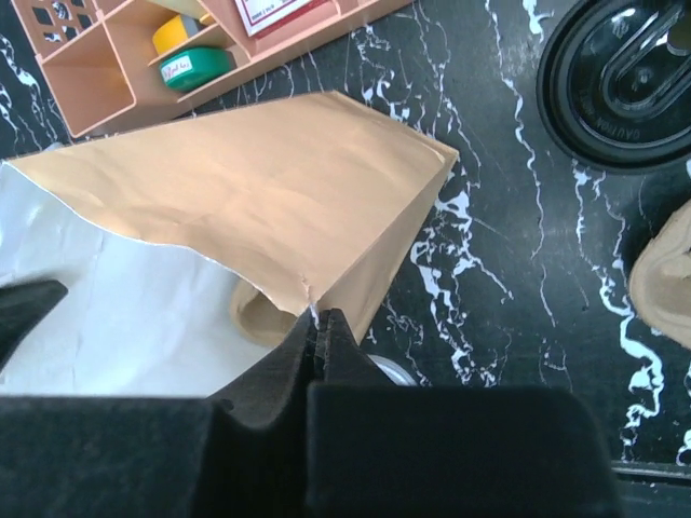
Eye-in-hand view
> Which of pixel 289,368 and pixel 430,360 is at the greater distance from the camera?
pixel 430,360
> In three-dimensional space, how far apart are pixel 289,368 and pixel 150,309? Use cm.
15.6 cm
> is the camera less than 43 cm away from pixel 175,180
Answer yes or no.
yes
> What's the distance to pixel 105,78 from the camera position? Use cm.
43.2 cm
